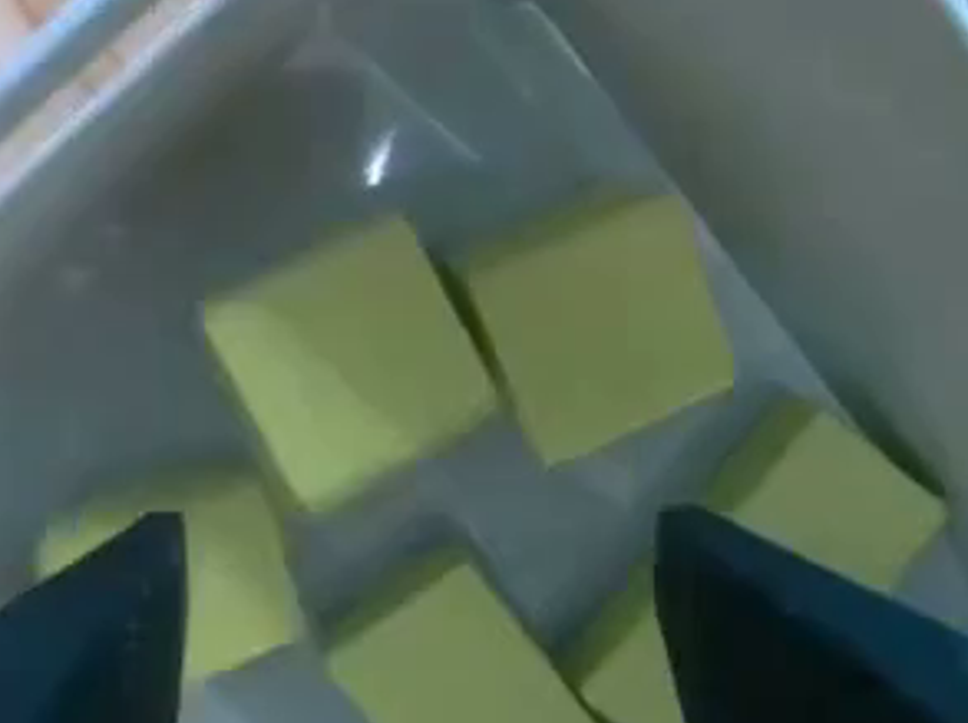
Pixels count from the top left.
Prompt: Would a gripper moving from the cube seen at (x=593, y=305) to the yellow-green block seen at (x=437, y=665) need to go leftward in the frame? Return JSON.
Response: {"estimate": "yes"}

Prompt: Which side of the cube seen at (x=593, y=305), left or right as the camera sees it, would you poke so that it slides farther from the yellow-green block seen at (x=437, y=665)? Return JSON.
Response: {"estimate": "left"}

